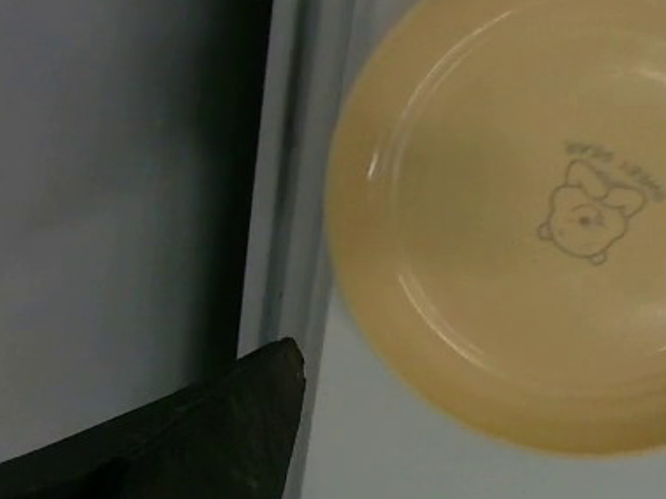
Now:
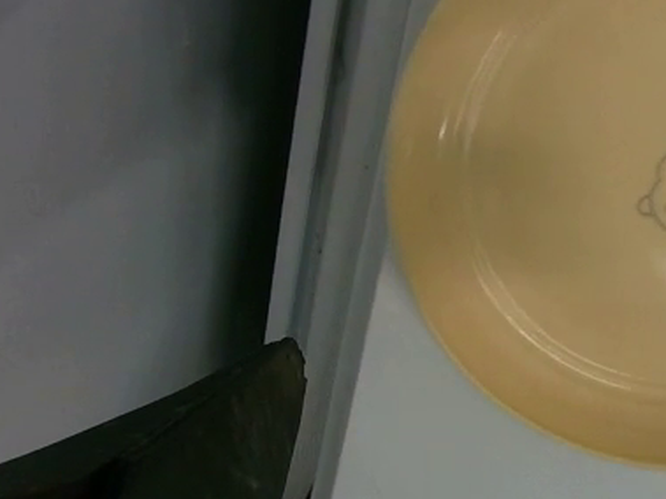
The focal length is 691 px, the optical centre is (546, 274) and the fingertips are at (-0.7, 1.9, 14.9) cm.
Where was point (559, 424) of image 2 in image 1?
[488, 422]
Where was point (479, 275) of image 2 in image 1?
[411, 296]
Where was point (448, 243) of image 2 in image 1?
[383, 270]
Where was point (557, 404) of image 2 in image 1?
[486, 406]
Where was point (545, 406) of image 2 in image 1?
[475, 408]
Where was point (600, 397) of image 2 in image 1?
[523, 399]
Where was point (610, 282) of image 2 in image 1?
[522, 298]
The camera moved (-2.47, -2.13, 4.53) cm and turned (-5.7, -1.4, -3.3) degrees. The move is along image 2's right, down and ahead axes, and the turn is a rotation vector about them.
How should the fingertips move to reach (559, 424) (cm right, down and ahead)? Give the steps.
In image 1: (488, 422)
Lens distortion: small
With the camera's turn undone = (488, 422) rotated by (5.7, 1.4, 3.3) degrees = (499, 348)
Shift in y = 348 - 424 = -76 px
Pixels from centre = 348 - 274 = 74 px
Depth = (focal length × move down - pixels from centre × move ahead) / shift = (691 × (-2.13) - 74 × 4.53) / (-76) = (-1471.83 - 335.22) / (-76) = -1807.05 / (-76) = 23.8 cm
Right of the camera = (x - centre x) × depth / focal length = (559 - 546) × 23.8 / 691 = 0.4 cm
Down from the camera = (y - centre y) × depth / focal length = (424 - 274) × 23.8 / 691 = 5.2 cm
From the fingertips = (right, down, depth) - fingertips = (0.4, 5.2, 23.8) - (-0.7, 1.9, 14.9) = (1.1, 3.3, 8.9) cm
Would the fingertips close on that exact spot? no
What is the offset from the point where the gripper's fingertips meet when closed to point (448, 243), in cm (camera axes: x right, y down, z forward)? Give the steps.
In image 1: (383, 270)
Lens distortion: small
With the camera's turn undone = (383, 270) rotated by (5.7, 1.4, 3.3) degrees = (402, 192)
Shift in y = 192 - 243 = -51 px
Pixels from centre = 192 - 274 = -82 px
Depth = (focal length × move down - pixels from centre × move ahead) / shift = (691 × (-2.13) - (-82) × 4.53) / (-51) = (-1471.83 - (-371.46)) / (-51) = -1100.37 / (-51) = 21.6 cm
Right of the camera = (x - centre x) × depth / focal length = (448 - 546) × 21.6 / 691 = -3.1 cm
Down from the camera = (y - centre y) × depth / focal length = (243 - 274) × 21.6 / 691 = -1.0 cm
From the fingertips = (right, down, depth) - fingertips = (-3.1, -1.0, 21.6) - (-0.7, 1.9, 14.9) = (-2.4, -2.9, 6.7) cm
Would the fingertips close on that exact spot? no
